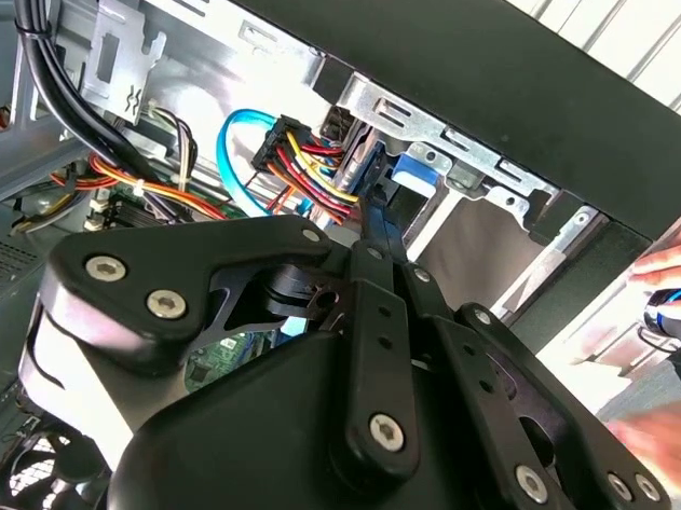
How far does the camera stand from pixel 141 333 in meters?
0.066

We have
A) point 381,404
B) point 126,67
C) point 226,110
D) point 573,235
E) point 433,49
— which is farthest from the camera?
point 226,110

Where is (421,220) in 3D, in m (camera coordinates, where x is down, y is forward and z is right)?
(-0.014, 0.174, 0.033)

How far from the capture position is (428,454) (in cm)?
7.3

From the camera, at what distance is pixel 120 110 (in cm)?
25.1

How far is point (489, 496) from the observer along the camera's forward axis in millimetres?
65

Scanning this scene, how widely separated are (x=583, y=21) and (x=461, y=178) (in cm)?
19.8

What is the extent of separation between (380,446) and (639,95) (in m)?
0.129

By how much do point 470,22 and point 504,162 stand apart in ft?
0.151

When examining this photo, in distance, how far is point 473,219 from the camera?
28.4 cm

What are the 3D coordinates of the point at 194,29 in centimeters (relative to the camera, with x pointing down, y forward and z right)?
(-15.1, 28.1, -9.7)

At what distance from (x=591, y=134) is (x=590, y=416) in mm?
86

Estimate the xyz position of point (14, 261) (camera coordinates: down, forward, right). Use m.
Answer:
(0.005, 0.311, -0.240)

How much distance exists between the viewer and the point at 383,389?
0.237ft

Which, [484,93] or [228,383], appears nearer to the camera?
[228,383]

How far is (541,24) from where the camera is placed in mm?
118

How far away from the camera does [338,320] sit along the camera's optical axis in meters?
0.098

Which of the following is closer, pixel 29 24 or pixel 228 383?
pixel 228 383

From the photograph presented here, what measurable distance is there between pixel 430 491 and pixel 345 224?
4.14 inches

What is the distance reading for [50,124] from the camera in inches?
9.13

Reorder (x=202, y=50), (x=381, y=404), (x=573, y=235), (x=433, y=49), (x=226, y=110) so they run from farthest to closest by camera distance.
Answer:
1. (x=226, y=110)
2. (x=202, y=50)
3. (x=573, y=235)
4. (x=433, y=49)
5. (x=381, y=404)

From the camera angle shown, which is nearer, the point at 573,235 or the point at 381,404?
the point at 381,404

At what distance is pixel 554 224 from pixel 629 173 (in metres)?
0.028
